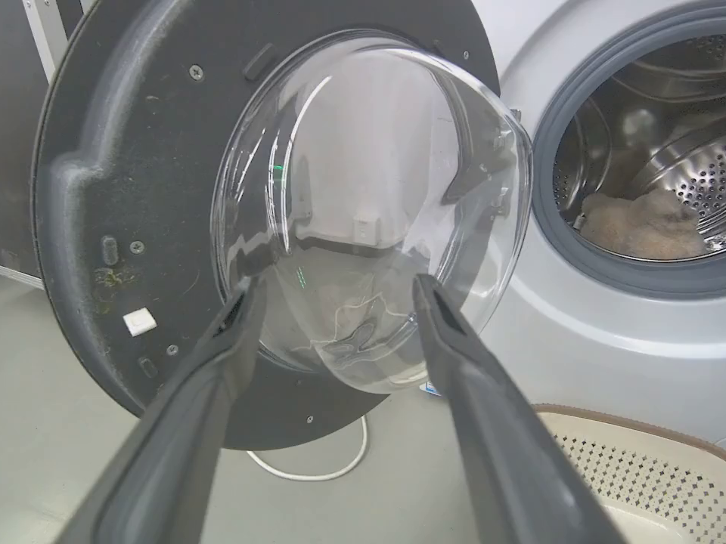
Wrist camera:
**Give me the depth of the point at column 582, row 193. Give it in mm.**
819 mm

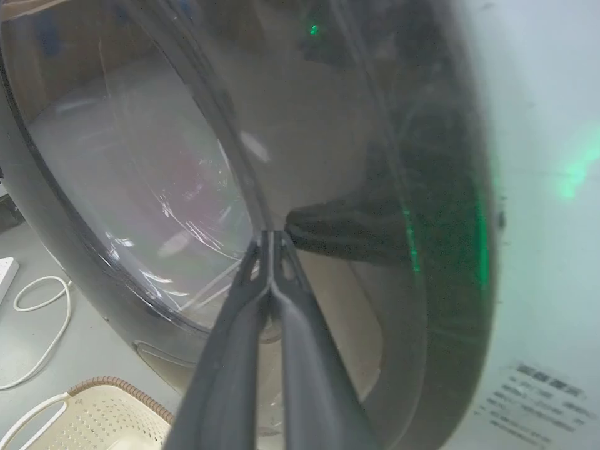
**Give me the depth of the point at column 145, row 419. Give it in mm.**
449 mm

